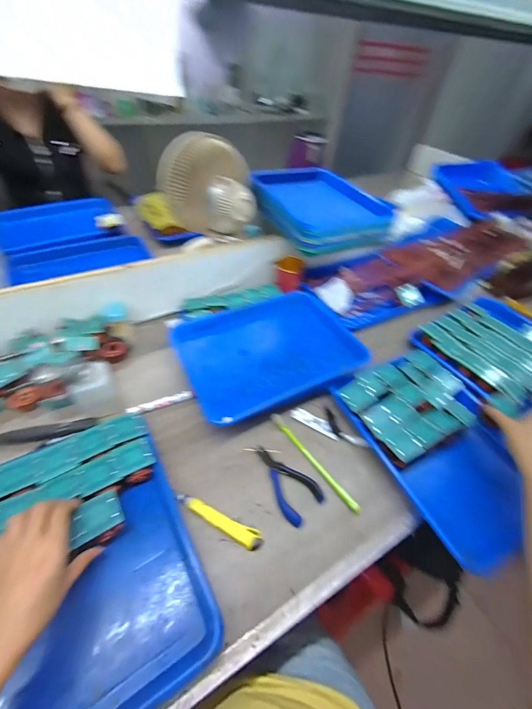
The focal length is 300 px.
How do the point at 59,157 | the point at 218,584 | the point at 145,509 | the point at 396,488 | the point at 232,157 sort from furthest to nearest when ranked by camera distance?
the point at 59,157 > the point at 232,157 > the point at 396,488 > the point at 145,509 > the point at 218,584

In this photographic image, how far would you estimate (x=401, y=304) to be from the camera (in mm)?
770

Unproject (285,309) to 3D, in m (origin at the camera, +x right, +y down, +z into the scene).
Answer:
(0.044, -0.100, 0.674)

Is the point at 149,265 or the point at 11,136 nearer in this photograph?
the point at 149,265

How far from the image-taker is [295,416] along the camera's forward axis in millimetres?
544

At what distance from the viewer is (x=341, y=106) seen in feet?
7.096

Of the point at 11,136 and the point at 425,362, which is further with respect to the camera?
the point at 11,136

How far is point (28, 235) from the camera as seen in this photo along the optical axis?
0.859 m

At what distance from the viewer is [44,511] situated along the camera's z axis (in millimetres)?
331

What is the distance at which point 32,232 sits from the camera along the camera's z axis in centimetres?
87.4

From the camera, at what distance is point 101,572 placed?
0.370 meters

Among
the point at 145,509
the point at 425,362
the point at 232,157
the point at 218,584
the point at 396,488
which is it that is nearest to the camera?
the point at 218,584

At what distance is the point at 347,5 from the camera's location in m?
0.654

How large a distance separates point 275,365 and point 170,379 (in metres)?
0.216

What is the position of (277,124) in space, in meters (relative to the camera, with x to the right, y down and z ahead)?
(0.086, -1.730, 2.262)

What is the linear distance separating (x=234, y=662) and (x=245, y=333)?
48.2cm

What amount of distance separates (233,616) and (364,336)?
2.075 ft

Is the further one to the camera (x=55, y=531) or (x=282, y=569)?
(x=282, y=569)

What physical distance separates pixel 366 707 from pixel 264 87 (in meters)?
2.775

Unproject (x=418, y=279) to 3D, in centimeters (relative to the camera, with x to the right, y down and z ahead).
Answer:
(40.8, -20.0, 80.2)

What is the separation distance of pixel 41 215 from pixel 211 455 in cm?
98.3

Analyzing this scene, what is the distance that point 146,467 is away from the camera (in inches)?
16.62

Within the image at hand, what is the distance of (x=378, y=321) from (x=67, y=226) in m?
0.965
